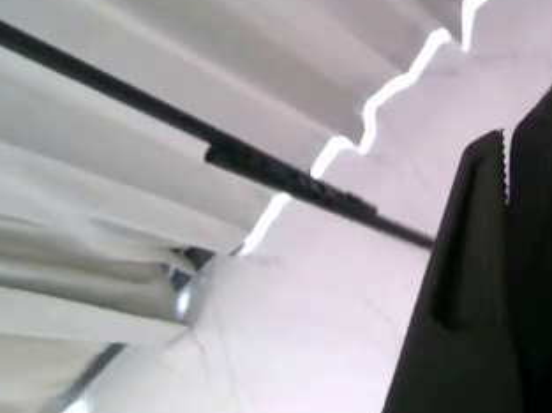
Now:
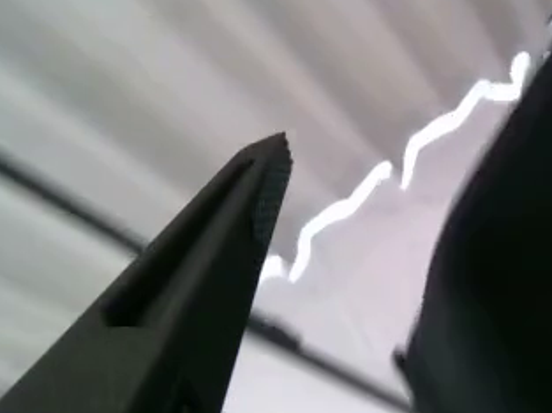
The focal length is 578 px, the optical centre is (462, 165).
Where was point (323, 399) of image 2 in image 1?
[404, 261]
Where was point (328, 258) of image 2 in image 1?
[391, 127]
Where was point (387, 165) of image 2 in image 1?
[443, 30]
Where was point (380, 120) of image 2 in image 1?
out of view
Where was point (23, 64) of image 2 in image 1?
out of view
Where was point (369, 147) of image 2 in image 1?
[425, 12]
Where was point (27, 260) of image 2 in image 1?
[115, 150]
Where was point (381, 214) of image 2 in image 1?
[443, 80]
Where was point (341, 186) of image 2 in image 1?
[400, 57]
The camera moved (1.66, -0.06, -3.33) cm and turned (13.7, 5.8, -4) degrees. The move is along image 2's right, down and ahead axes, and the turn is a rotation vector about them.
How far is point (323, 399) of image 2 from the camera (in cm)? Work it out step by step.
In image 1: (404, 261)
Lens distortion: small
Corrected for the turn = (404, 261) rotated by (-13.7, -5.8, 4) degrees = (325, 408)
Shift in y = 408 − 399 = 9 px, too small to triangulate
Estimated depth ≈ 134.3 cm
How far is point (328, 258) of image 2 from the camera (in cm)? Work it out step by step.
In image 1: (391, 127)
Lens distortion: small
Corrected for the turn = (391, 127) rotated by (-13.7, -5.8, 4) degrees = (327, 260)
Shift in y = 260 − 258 = 2 px, too small to triangulate
Estimated depth ≈ 161.4 cm
